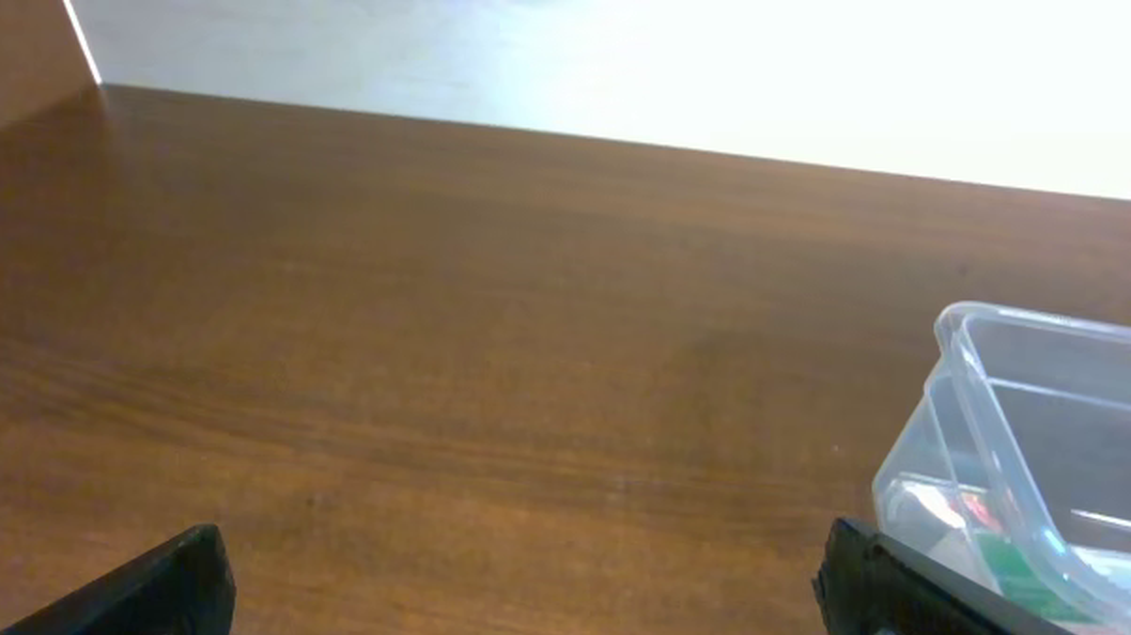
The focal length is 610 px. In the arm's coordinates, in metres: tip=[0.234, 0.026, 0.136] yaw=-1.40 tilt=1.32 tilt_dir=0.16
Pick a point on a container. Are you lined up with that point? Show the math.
Container: at (1004, 478)
Where the gripper would land, going straight down: below the picture
Gap right in the picture ≈ 0.147 m
Gap up in the picture ≈ 0.063 m
Picture right, in the arm's axes = (cos(yaw), sin(yaw)) = (cos(-1.40), sin(-1.40)) = (0.170, -0.985)
Picture up, in the arm's axes = (-sin(yaw), cos(yaw)) = (0.985, 0.170)
Move = gap right × picture right + gap up × picture up = 0.147 × (0.170, -0.985) + 0.063 × (0.985, 0.170) = (0.087, -0.134) m
Goal = tip + move = (0.234, 0.026) + (0.087, -0.134) = (0.321, -0.108) m
Length of the move = √(0.087² + (-0.134)²) = 0.160 m
Lined up (within 0.02 m)? 0.160 ≥ 0.02, so no
